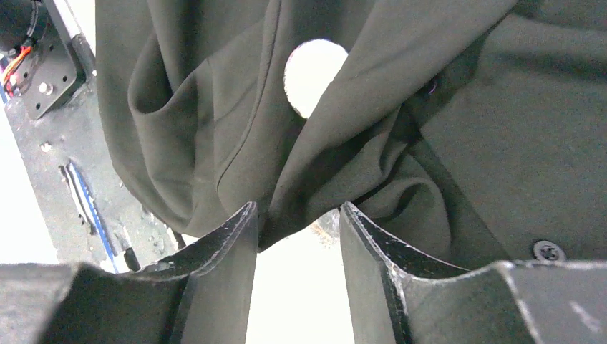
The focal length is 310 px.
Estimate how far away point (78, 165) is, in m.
0.268
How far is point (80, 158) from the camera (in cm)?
26.9
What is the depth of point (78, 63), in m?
0.280
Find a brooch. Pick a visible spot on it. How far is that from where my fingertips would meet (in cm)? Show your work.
Where the fingertips would meet: at (298, 208), depth ≈ 15.0 cm
Brooch: at (313, 75), depth ≈ 15.2 cm
Forward = object depth − fingertip depth = 15.2 − 15.0 = 0.2 cm
Right of the fingertips ≈ 0.7 cm
Down from the fingertips ≈ -6.5 cm
Distance = √(forward² + right² + down²) = √(0.2² + 0.7² + (-6.5)²) = 6.5 cm
